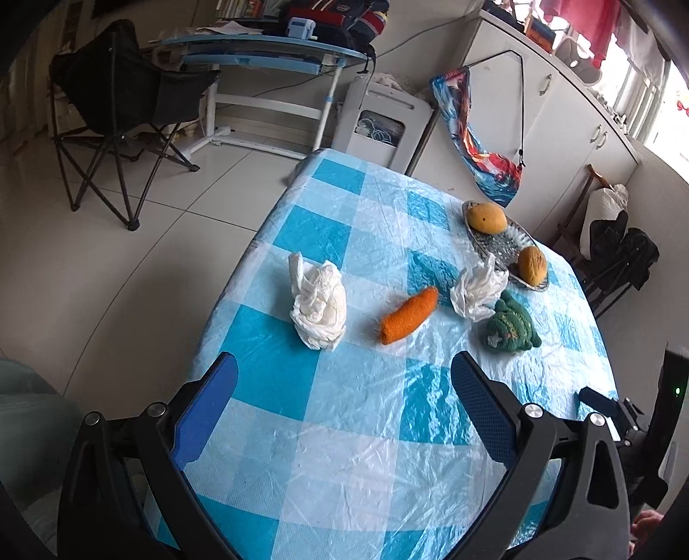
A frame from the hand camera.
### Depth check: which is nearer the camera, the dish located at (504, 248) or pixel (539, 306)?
Going with pixel (539, 306).

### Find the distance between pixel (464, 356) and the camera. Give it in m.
0.099m, roughly.

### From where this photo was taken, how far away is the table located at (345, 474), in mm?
Roughly 108mm from the viewpoint.

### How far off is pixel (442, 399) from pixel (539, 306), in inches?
Best guess: 8.0in.

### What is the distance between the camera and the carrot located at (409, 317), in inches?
Roughly 6.6in.

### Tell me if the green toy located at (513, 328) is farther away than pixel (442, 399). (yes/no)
yes

